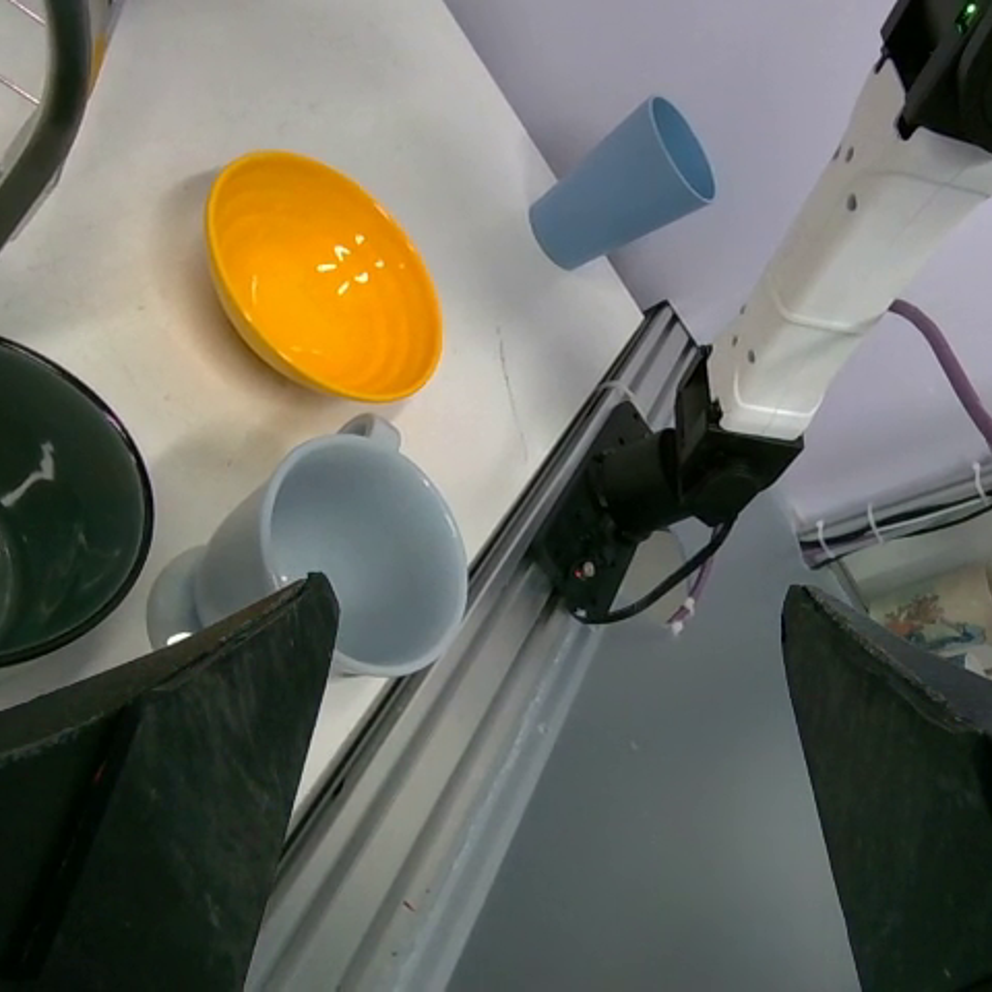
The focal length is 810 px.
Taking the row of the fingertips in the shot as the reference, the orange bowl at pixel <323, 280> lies above it.
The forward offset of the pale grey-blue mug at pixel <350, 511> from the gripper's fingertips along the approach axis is 11.3 cm.
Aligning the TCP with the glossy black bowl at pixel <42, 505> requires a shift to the left.
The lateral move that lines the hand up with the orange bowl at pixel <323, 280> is 13.2 cm left.
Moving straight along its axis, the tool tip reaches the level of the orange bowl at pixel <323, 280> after 26.5 cm.
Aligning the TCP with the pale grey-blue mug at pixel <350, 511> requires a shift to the left.
